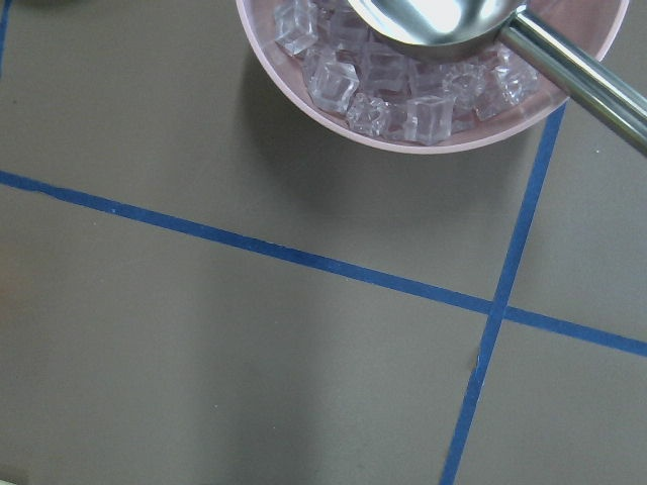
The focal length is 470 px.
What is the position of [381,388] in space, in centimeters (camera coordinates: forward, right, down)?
(34.5, 4.3, 10.9)

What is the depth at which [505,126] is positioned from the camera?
248mm

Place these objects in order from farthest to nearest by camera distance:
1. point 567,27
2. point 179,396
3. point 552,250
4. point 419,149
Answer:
point 179,396, point 552,250, point 567,27, point 419,149

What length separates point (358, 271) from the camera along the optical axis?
1.117 ft

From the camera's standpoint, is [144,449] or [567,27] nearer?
[567,27]

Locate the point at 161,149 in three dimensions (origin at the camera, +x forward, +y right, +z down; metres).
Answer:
(0.344, -0.120, -0.068)

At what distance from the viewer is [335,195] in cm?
33.8

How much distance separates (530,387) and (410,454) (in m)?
0.100

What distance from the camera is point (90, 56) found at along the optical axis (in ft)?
1.124

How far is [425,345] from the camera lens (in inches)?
13.42

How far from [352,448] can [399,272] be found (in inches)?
5.40

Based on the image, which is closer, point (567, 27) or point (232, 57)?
point (567, 27)

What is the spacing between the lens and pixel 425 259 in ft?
1.106

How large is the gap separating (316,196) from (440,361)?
0.150 m

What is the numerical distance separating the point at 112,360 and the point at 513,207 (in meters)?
0.318

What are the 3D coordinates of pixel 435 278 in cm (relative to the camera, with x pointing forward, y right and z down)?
(33.8, 8.1, 2.7)

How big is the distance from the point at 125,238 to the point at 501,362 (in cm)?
29.2

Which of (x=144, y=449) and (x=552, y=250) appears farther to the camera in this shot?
(x=144, y=449)

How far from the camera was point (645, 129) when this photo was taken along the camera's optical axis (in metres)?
0.211

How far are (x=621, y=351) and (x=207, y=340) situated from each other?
0.301 metres

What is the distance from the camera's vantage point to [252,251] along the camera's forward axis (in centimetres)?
34.4

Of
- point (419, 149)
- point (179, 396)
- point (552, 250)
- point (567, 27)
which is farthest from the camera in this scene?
point (179, 396)

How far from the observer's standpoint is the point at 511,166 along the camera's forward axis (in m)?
0.329
